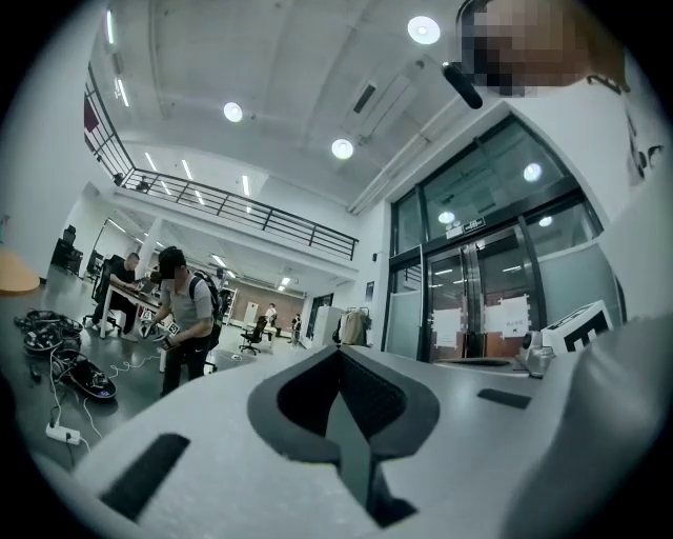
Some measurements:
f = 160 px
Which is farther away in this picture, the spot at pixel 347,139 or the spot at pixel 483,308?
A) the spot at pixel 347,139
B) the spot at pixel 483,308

A

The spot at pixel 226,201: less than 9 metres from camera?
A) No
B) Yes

B

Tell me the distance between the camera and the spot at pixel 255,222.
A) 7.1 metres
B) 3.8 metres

B

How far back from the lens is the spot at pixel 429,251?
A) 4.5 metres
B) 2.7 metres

B

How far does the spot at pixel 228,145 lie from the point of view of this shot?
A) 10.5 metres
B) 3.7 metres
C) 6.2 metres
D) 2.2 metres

B

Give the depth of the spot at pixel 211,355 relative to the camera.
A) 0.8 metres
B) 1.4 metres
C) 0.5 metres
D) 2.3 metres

D

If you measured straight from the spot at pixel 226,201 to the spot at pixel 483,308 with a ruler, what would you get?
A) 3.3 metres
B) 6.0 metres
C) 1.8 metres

B

